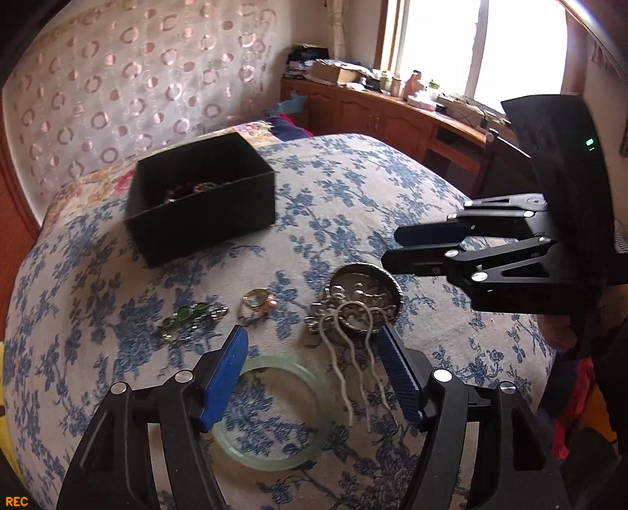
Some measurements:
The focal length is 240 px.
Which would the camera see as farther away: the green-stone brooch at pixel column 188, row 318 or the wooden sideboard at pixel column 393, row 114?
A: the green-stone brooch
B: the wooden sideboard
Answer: B: the wooden sideboard
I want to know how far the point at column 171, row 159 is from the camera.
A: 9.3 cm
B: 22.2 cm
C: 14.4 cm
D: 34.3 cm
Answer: B: 22.2 cm
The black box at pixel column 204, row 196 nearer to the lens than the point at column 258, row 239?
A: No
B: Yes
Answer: B: Yes
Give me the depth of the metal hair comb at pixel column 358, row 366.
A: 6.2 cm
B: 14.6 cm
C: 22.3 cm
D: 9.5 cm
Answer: B: 14.6 cm
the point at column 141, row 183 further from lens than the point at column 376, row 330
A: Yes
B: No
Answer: A: Yes
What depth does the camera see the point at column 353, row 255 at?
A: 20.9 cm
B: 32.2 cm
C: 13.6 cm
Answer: A: 20.9 cm
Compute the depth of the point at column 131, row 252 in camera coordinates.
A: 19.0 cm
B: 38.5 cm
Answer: A: 19.0 cm
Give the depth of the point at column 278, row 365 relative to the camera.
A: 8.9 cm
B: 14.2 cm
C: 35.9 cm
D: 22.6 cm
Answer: B: 14.2 cm
